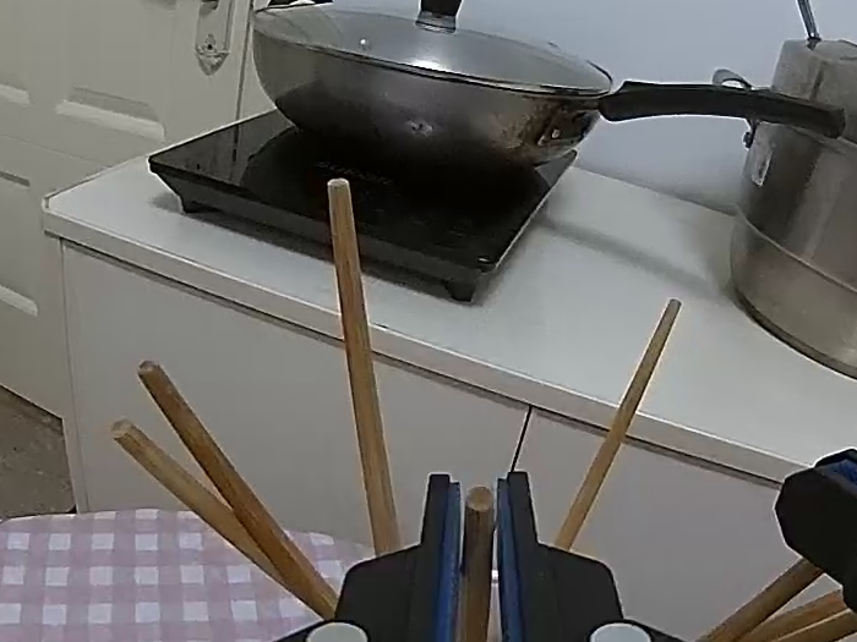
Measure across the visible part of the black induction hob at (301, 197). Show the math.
Real size: about 27.2 cm
Endpoints: (160, 177), (523, 229)
Size in the image = sqrt((523 - 160)^2 + (229 - 177)^2) = 367 px
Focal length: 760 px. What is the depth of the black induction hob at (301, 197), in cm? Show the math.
Depth = focal length * real size / size in the image = 760 * 27.2 / 367 = 56.3 cm
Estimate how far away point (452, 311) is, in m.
0.504
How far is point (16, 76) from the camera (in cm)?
107.0
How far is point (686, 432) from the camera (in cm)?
43.6
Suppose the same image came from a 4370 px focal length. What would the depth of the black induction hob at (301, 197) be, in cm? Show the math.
Depth = focal length * real size / size in the image = 4370 * 27.2 / 367 = 323.9 cm
